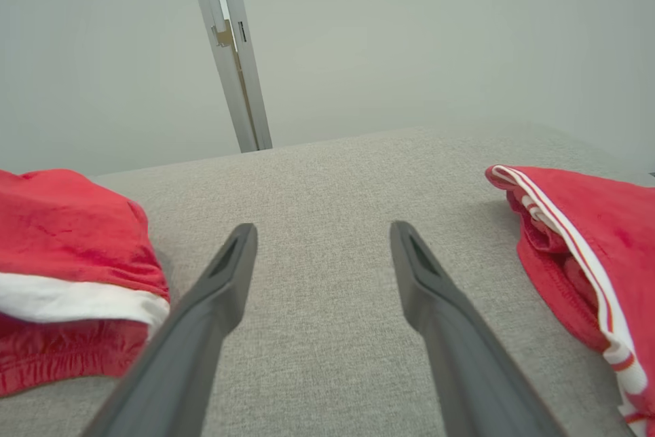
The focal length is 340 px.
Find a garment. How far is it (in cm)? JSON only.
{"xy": [16, 258], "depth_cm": 16.3}
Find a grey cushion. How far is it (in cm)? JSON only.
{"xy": [324, 387], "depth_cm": 17.8}
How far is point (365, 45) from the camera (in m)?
0.658
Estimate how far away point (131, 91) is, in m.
0.676
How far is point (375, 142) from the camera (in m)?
0.430
